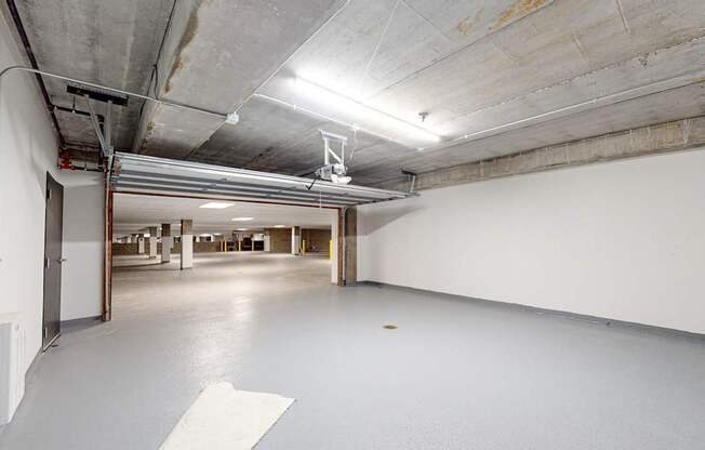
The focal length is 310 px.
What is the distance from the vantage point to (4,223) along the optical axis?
1.83m

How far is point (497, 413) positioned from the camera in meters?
2.01

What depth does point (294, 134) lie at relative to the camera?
3.75m

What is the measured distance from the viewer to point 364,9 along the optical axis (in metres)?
1.78

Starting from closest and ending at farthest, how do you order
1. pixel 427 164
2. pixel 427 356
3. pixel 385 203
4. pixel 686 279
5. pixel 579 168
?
pixel 427 356 < pixel 686 279 < pixel 579 168 < pixel 427 164 < pixel 385 203

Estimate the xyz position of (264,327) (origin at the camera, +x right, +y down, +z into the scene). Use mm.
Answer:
(-1140, 1321, 3971)

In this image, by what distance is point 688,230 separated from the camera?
3514 mm

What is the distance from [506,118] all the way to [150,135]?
3.63m

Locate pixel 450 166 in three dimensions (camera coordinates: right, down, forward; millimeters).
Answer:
(1798, -1083, 5641)

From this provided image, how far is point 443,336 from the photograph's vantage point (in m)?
3.58

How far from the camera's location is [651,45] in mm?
2111

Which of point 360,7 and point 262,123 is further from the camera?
point 262,123

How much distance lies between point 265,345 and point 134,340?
154 cm

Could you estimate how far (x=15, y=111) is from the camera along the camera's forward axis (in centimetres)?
204

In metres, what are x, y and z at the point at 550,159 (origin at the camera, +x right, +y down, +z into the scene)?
(2.89, -0.95, 4.47)

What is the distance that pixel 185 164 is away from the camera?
3.27m

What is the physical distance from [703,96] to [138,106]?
547 cm

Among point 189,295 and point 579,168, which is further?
point 189,295

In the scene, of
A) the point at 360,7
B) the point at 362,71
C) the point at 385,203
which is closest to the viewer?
the point at 360,7

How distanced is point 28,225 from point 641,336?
6.08 meters

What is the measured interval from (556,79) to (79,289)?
5.89m

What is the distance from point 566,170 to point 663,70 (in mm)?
2171

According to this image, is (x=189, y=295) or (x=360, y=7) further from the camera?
(x=189, y=295)
